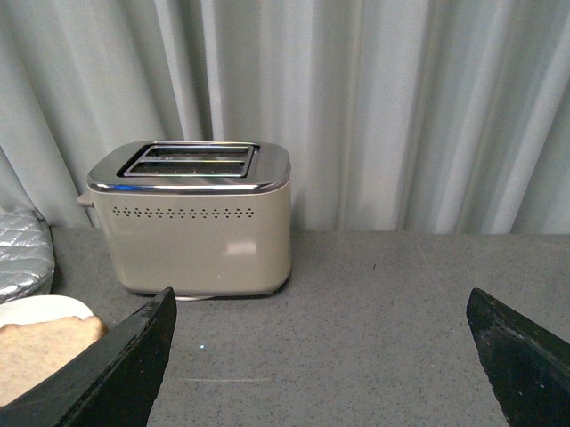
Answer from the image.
* **the toaster at [191, 217] measured width:** 9 inches
* **the toaster at [191, 217] depth from viewpoint:** 17 inches
* **the toaster at [191, 217] / the pale curtain at [400, 107] distance:** 14 inches
* **camera range to the pale curtain at [400, 107]:** 21 inches
